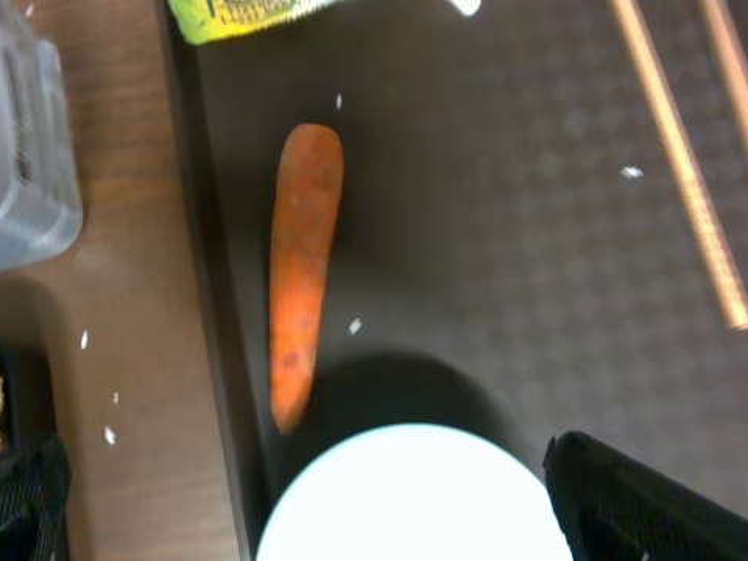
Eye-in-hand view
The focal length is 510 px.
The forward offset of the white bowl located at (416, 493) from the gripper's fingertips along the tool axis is 7.0 cm.
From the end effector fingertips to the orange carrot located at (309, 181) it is 14.8 cm.
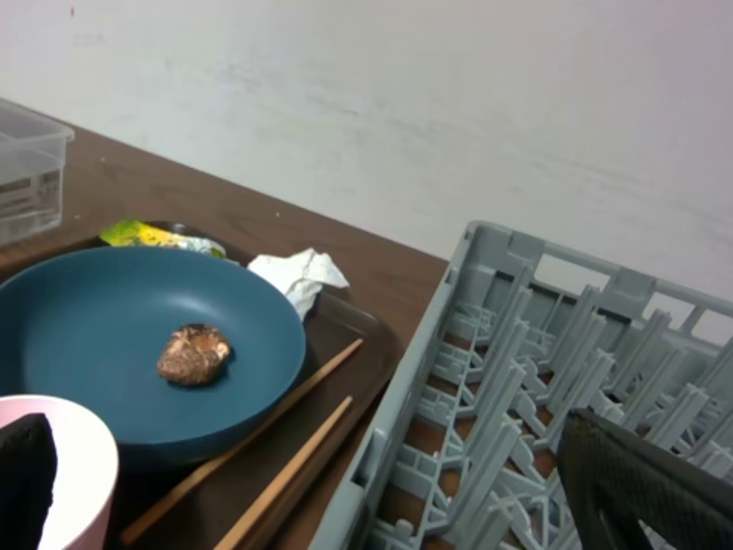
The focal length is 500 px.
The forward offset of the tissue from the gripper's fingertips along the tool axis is 34.8 cm.
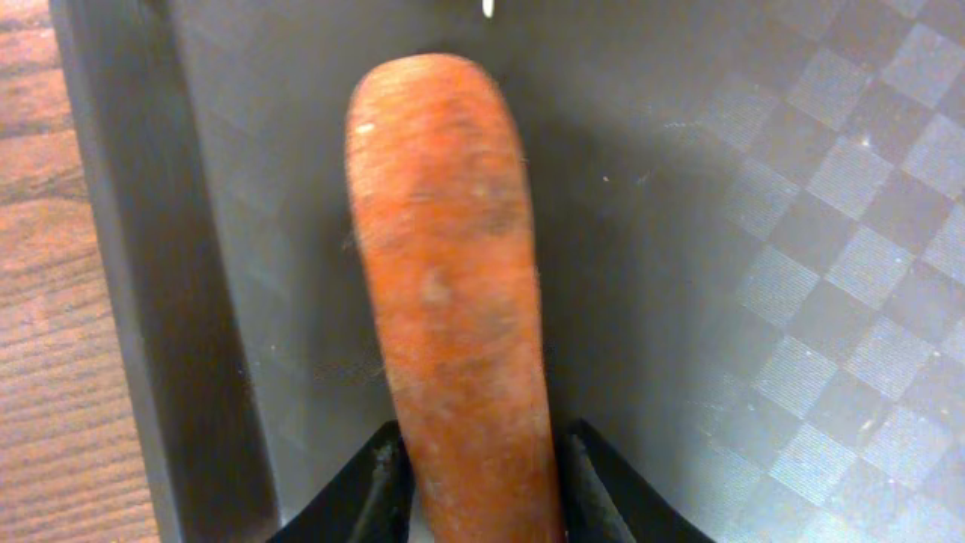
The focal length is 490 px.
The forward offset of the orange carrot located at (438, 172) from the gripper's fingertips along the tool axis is 0.7 cm.
